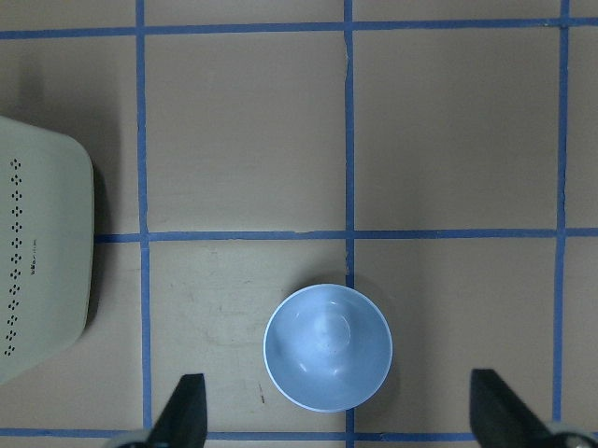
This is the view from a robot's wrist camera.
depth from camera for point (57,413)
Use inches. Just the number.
20.5
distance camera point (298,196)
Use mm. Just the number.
503
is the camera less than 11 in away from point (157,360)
No.
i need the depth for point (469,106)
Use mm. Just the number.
494
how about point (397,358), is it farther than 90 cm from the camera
No.
